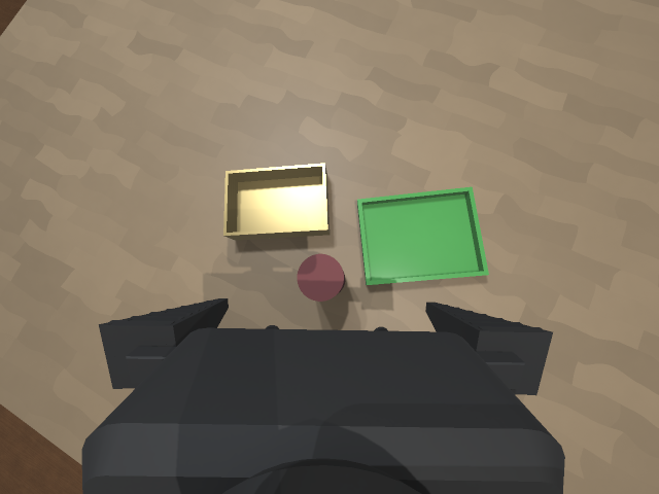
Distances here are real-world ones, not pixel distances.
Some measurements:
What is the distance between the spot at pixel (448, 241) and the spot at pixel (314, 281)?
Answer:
5.9 in
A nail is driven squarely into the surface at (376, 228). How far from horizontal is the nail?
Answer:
90 degrees
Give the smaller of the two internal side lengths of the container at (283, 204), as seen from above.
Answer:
2.5 in
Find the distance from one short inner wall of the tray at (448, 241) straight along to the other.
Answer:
4.2 in
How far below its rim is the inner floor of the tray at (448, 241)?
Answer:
0.3 in
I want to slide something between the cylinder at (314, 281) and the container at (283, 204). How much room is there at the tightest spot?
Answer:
1.2 in
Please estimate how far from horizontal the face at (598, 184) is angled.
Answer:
0 degrees
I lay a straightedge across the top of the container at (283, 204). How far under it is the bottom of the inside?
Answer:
0.9 in
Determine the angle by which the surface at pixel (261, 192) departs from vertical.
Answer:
90 degrees
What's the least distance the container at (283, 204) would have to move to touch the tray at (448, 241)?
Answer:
1.2 in
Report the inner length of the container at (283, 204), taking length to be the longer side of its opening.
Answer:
3.9 in
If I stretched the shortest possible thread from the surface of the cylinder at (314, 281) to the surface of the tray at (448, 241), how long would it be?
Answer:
0.8 in
